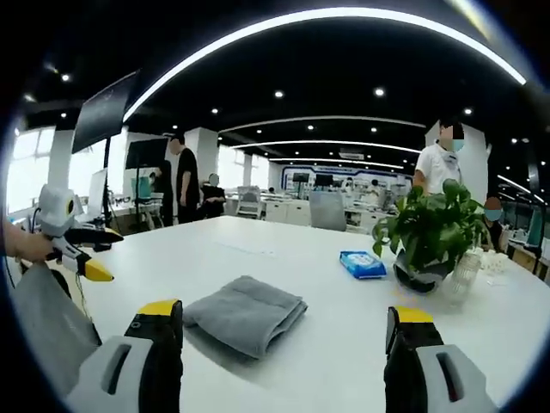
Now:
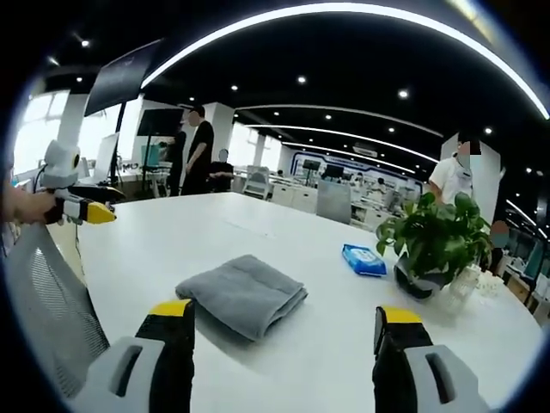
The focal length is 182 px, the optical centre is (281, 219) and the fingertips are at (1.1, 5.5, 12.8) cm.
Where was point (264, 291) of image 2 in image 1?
[263, 308]
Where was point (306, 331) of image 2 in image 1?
[309, 343]
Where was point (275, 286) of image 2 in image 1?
[274, 303]
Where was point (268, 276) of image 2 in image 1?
[266, 294]
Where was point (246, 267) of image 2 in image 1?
[244, 288]
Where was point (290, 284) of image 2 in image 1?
[289, 299]
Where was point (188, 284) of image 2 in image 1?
[189, 311]
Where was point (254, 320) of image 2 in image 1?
[255, 338]
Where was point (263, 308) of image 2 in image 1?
[263, 325]
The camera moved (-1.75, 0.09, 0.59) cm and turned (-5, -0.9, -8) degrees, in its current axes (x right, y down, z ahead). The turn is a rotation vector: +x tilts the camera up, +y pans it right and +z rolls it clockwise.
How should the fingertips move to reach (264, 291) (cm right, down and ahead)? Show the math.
Same point in image 1: (263, 308)
Lens distortion: small
Without the rotation = (263, 308) rotated by (5, 0.9, 8) degrees = (256, 286)
Shift in x = 256 - 264 = -8 px, too small to triangulate
Depth ≈ 28.4 cm
Right of the camera ≈ -2.9 cm
Down from the camera ≈ 11.9 cm
Offset = (right, down, depth) - fingertips = (-2.9, 11.9, 28.4) - (1.1, 5.5, 12.8) = (-4.0, 6.4, 15.6) cm
Is that point where the fingertips would close? no
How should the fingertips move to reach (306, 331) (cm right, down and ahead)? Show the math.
Same point in image 1: (309, 343)
Lens distortion: too large to triangulate
Depth ≈ 25.7 cm
Right of the camera ≈ 4.0 cm
Down from the camera ≈ 18.5 cm
Offset = (right, down, depth) - fingertips = (4.0, 18.5, 25.7) - (1.1, 5.5, 12.8) = (2.9, 13.0, 12.9) cm
Is that point where the fingertips would close? no
